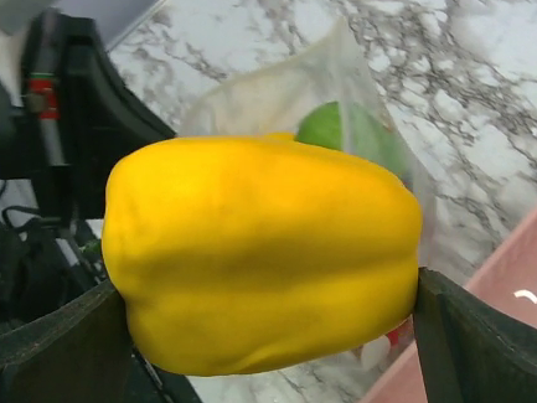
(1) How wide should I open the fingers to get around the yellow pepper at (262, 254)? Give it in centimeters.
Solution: 8.3 cm.
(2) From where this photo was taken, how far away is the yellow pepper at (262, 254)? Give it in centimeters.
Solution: 12.1 cm.
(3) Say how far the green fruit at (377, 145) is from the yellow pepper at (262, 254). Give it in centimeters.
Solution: 16.5 cm.
